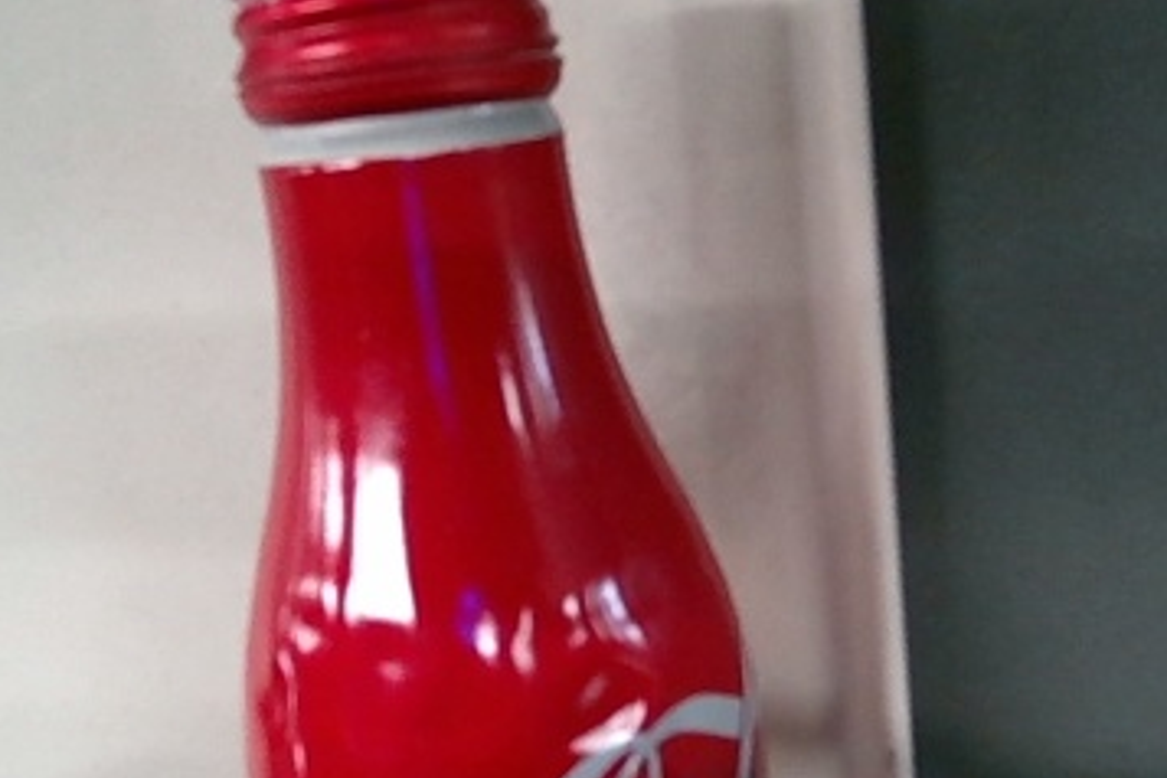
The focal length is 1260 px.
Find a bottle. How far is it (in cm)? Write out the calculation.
Pixel: (508, 760)
Endpoints: (262, 548), (697, 527)
Span in pixels = sqrt((697 - 262)**2 + (548 - 527)**2) = 436 px
Physical span ~ 4.1 cm
Depth = focal length * physical span / span in pixels = 1260 * 4.1 / 436 = 11.8 cm
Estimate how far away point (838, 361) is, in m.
0.163
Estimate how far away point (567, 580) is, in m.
0.112
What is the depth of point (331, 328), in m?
0.111
